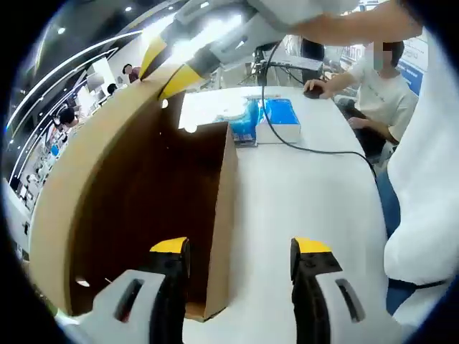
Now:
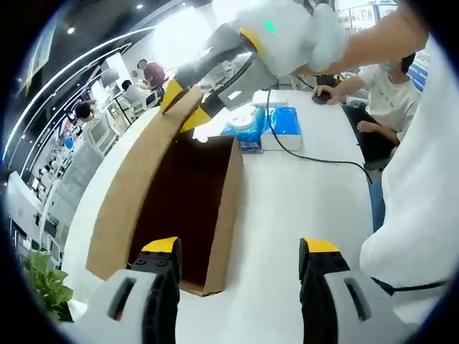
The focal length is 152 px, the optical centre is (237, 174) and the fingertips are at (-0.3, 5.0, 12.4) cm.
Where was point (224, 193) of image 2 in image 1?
[221, 188]
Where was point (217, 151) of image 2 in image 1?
[209, 140]
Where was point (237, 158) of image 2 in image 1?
[232, 148]
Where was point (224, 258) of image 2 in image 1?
[222, 271]
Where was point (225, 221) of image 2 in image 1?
[224, 221]
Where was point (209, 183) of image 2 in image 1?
[202, 179]
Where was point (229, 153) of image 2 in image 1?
[224, 140]
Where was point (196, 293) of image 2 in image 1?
[197, 318]
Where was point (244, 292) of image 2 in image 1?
[248, 309]
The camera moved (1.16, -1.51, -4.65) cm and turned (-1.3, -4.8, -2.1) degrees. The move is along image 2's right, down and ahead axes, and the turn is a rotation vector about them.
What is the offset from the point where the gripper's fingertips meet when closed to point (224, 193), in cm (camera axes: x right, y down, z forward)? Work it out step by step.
Same point in image 1: (221, 188)
Lens distortion: small
With the camera's turn undone = (221, 188) rotated by (1.3, 4.8, 2.1) degrees = (233, 184)
Shift in x = 233 - 224 = 9 px, too small to triangulate
Depth by eye ~ 23.7 cm
Right of the camera = (x - centre x) * depth / focal length = (224 - 237) * 23.7 / 152 = -2.0 cm
Down from the camera = (y - centre y) * depth / focal length = (193 - 174) * 23.7 / 152 = 3.0 cm
From the fingertips = (right, down, depth) - fingertips = (-2.0, 3.0, 23.7) - (-0.3, 5.0, 12.4) = (-1.7, -2.0, 11.3) cm
Between the fingers? no
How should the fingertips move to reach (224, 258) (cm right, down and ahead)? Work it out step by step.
Same point in image 1: (222, 271)
Lens distortion: too large to triangulate
Depth by eye ~ 22.5 cm
Right of the camera ~ -2.3 cm
Down from the camera ~ 14.1 cm
From the fingertips = (right, down, depth) - fingertips = (-2.3, 14.1, 22.5) - (-0.3, 5.0, 12.4) = (-2.0, 9.1, 10.1) cm
Between the fingers? no
